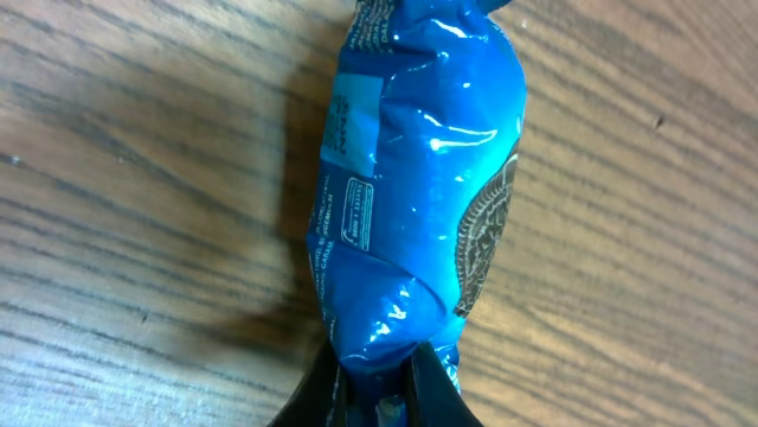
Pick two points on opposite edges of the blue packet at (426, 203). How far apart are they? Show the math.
Physical size: about 4.1 cm
Edges: (317, 186), (505, 216)
Apparent size = sqrt((505 - 317)^2 + (216 - 186)^2) = 190 px
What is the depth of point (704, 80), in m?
0.15
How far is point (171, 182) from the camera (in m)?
0.09
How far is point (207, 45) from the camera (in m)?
0.09
